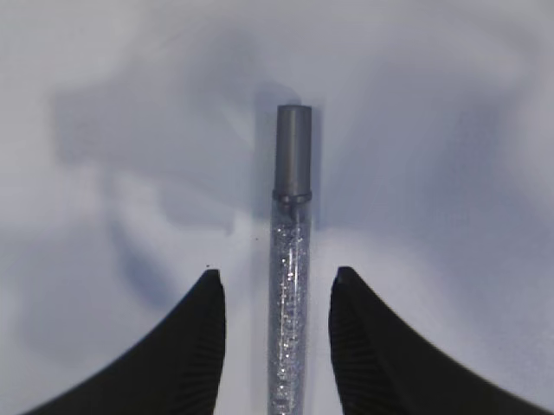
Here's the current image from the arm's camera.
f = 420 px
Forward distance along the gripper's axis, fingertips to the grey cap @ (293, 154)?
About 3.4 cm
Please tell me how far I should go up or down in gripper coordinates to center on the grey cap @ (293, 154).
Up 2.6 cm
